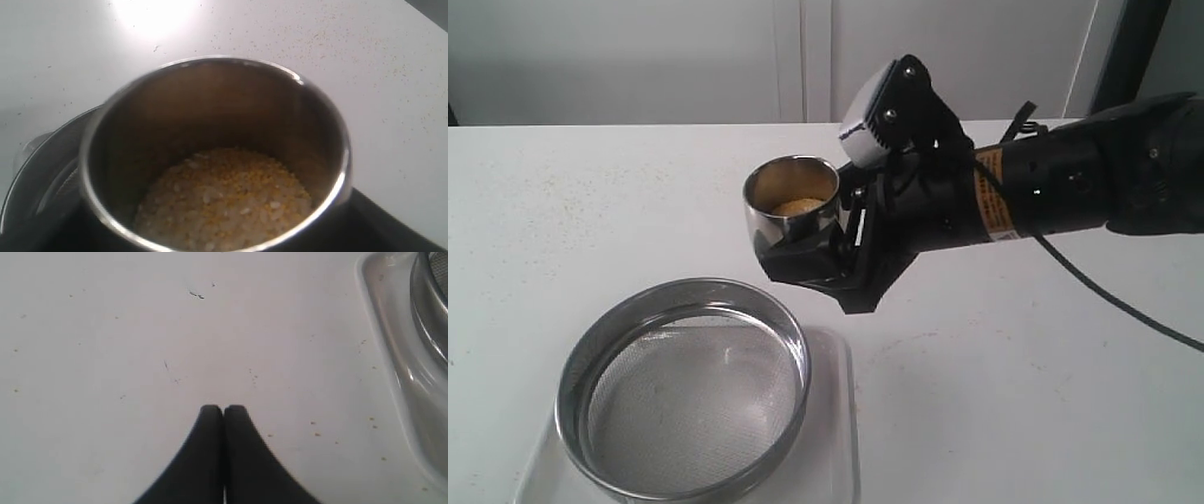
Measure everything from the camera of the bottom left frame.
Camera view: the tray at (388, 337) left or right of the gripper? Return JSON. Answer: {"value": "right"}
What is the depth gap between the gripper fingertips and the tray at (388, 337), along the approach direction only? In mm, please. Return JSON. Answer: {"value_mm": 148}
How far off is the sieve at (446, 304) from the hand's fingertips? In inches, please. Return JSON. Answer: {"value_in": 6.3}
